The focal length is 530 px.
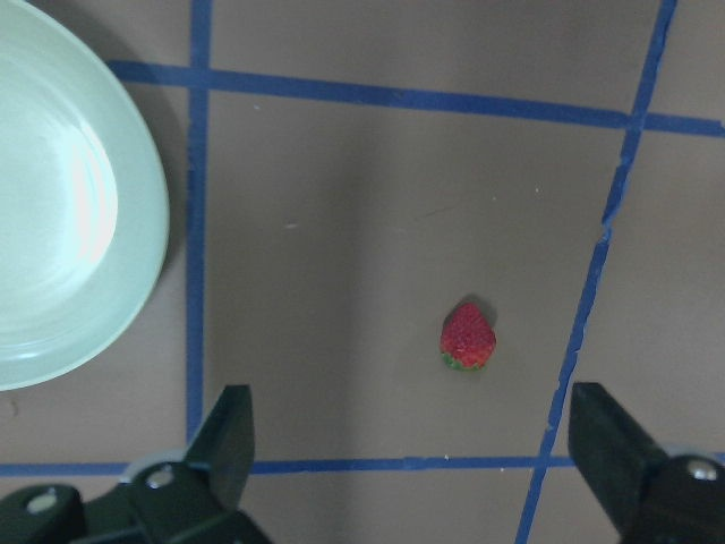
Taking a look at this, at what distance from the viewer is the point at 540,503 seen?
393 millimetres

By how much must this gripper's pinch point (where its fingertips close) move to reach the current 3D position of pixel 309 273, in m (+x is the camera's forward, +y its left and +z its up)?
(0.144, 0.047, 0.037)

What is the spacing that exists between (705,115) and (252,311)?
285mm

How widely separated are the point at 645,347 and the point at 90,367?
0.350m

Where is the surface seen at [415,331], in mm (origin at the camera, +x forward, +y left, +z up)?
(326, -27, -38)

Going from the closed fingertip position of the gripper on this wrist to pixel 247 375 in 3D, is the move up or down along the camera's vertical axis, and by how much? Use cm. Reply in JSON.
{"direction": "down", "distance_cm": 2.5}

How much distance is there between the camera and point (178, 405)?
1.052 ft

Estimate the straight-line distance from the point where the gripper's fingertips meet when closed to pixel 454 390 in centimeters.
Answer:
19.6

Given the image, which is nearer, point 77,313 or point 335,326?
point 77,313

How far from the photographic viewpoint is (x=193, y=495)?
0.095 metres

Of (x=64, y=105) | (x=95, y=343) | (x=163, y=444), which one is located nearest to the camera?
(x=64, y=105)

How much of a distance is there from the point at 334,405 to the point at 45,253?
18.4cm

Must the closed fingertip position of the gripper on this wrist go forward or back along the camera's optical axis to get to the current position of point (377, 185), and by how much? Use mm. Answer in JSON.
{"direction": "forward", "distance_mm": 131}

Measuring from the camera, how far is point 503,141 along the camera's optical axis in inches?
11.50

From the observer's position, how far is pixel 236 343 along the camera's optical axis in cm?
31.2

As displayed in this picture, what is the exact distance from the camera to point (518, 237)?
314 millimetres

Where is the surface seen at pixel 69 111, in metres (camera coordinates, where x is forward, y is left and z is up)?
(0.250, 0.143, 0.075)

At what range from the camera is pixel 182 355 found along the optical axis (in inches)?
12.17

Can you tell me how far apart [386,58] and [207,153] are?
0.103m

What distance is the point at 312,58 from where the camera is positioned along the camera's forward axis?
0.263 m

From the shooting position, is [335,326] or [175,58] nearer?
[175,58]

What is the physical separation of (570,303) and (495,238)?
0.229 feet

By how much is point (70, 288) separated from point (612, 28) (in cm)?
31.6

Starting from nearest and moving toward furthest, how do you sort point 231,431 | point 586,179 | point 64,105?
point 231,431
point 64,105
point 586,179

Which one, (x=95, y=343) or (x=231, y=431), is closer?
(x=231, y=431)

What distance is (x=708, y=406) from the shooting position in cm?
38.4

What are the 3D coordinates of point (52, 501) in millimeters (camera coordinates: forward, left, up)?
(93, 56, -41)
